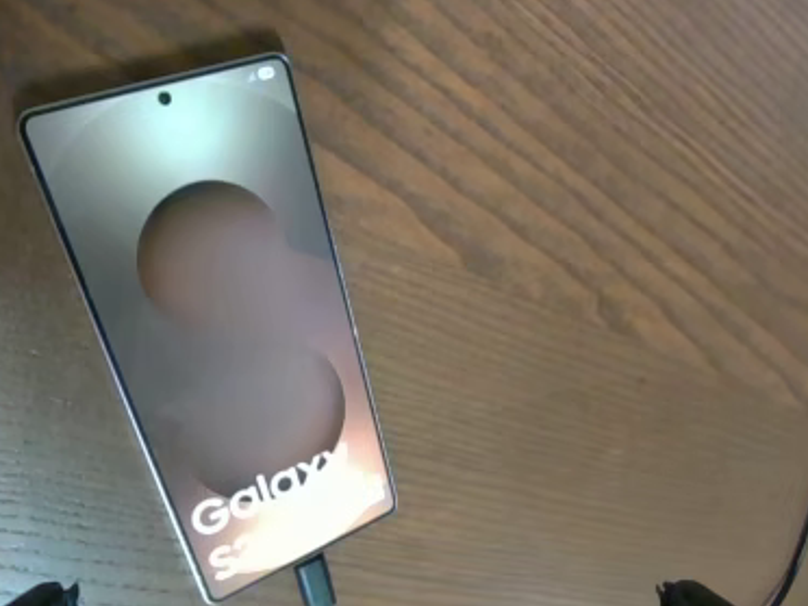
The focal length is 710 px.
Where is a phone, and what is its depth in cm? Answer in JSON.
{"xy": [172, 161], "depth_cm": 19.4}
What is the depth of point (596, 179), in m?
0.290
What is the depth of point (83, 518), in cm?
21.6
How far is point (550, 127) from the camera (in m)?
0.271
